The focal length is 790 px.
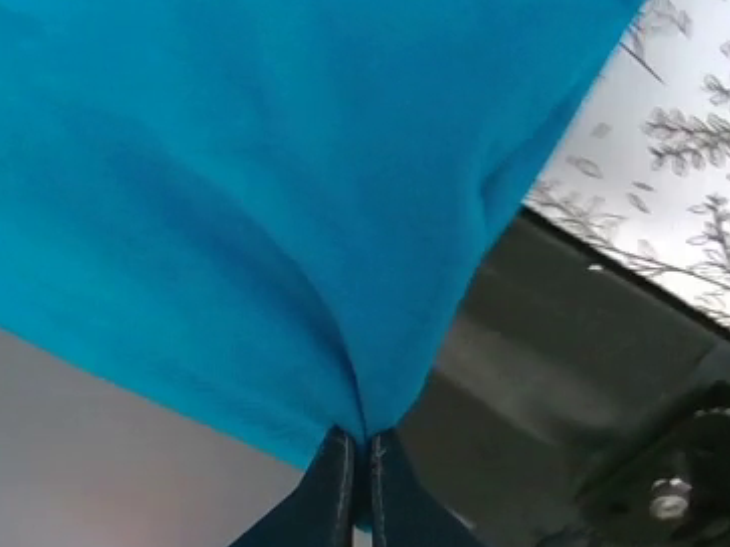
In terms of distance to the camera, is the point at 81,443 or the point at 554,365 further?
the point at 81,443

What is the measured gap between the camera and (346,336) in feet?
0.585

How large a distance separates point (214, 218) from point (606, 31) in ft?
0.313

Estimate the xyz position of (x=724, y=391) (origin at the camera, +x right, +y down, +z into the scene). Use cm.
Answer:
(9.4, 3.1, 20.3)

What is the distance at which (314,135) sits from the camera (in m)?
0.177

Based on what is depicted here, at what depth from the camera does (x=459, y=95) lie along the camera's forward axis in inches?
6.50

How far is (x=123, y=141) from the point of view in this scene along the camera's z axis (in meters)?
0.191

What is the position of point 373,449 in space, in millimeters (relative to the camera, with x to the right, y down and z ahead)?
(1, 29, 127)

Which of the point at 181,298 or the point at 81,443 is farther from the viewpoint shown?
the point at 81,443

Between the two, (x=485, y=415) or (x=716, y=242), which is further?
(x=485, y=415)

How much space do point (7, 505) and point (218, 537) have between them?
134mm

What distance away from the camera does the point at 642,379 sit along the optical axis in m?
0.210

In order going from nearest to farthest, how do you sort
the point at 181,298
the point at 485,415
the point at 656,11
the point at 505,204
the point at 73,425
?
the point at 656,11 → the point at 505,204 → the point at 181,298 → the point at 485,415 → the point at 73,425

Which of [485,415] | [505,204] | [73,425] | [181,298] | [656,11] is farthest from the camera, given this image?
[73,425]

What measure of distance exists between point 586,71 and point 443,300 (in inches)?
2.23

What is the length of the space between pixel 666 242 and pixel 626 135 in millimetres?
29

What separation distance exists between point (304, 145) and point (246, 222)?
0.077 ft

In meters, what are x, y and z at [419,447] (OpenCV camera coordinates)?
(0.018, 0.057, 0.257)

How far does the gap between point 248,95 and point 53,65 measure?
49 mm

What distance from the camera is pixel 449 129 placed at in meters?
0.168

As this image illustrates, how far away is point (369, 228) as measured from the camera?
179 mm

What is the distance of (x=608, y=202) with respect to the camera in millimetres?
184

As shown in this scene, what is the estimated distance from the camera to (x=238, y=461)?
300mm
